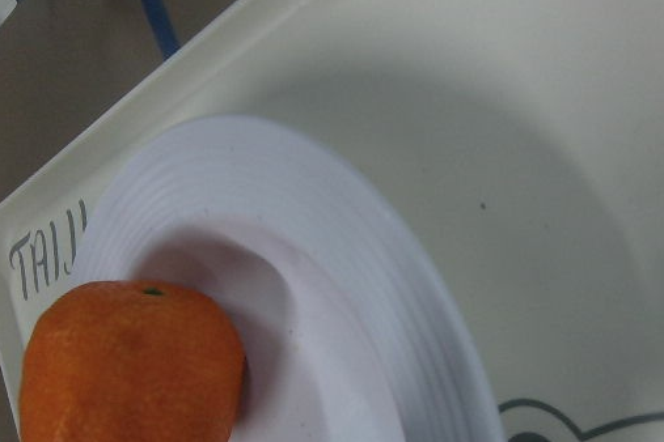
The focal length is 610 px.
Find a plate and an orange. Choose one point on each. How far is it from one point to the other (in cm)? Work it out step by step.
Plate: at (233, 208), depth: about 16.9 cm
Orange: at (134, 364), depth: about 18.1 cm
Gap in the image plane: about 5.5 cm
Depth gap = 18.1 - 16.9 = 1.2 cm
Straight-line distance = sqrt(gap in the image plane^2 + depth gap^2) = sqrt(5.5^2 + 1.2^2) = 5.6 cm
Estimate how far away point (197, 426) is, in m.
0.192
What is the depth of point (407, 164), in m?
0.202
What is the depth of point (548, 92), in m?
0.176
